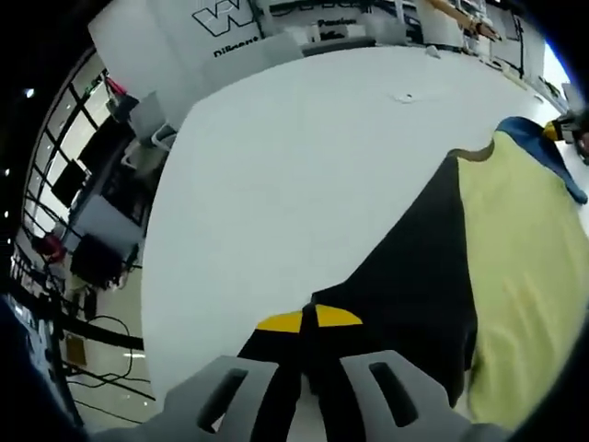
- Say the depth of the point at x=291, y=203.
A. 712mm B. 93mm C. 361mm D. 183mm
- D. 183mm
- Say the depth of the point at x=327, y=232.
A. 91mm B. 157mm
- B. 157mm
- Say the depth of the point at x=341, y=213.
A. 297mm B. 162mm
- B. 162mm
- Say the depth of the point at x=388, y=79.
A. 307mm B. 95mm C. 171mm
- A. 307mm
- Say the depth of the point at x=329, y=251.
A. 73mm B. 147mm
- B. 147mm
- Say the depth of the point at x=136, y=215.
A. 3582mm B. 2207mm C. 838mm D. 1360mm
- D. 1360mm
